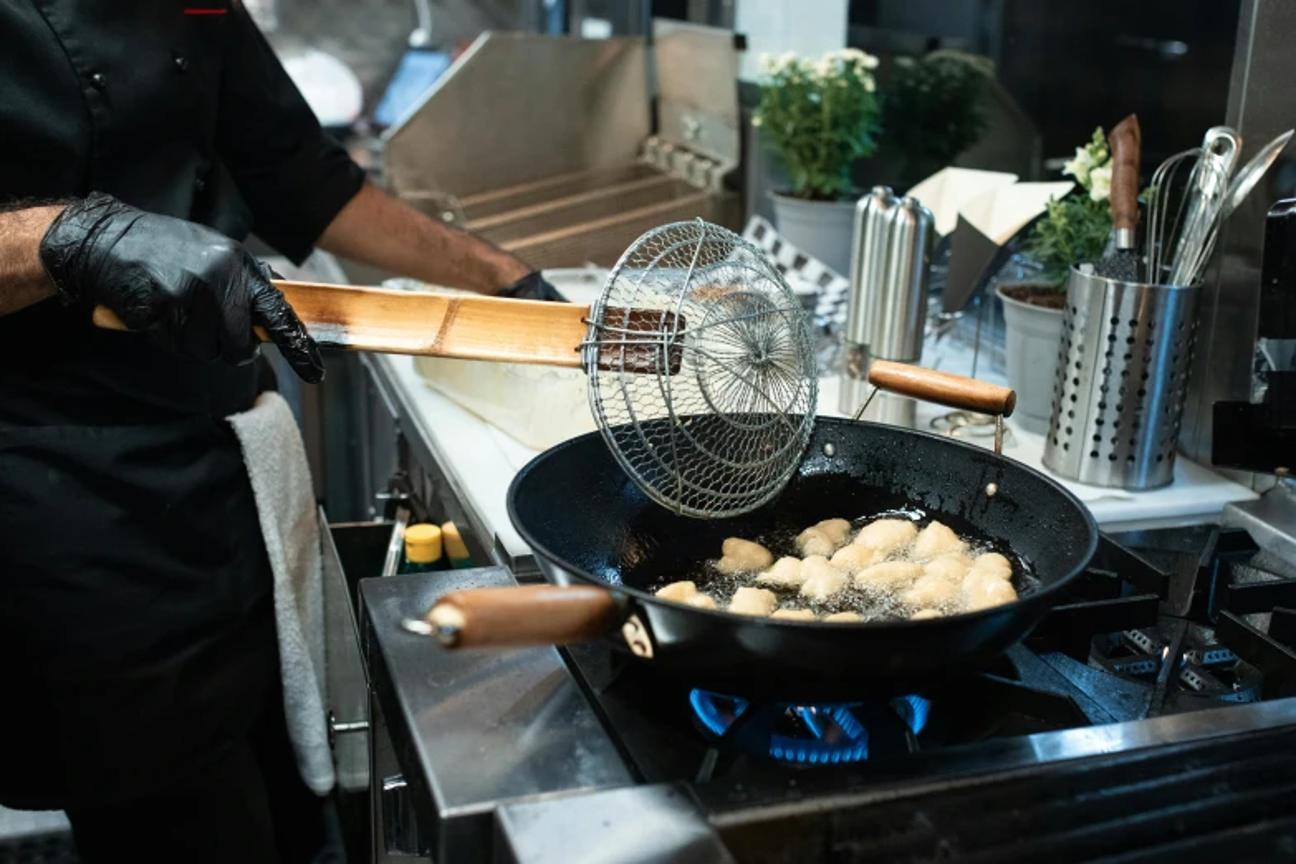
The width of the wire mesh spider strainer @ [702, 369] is 0.18 m.
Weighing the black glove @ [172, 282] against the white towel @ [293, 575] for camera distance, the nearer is the black glove.
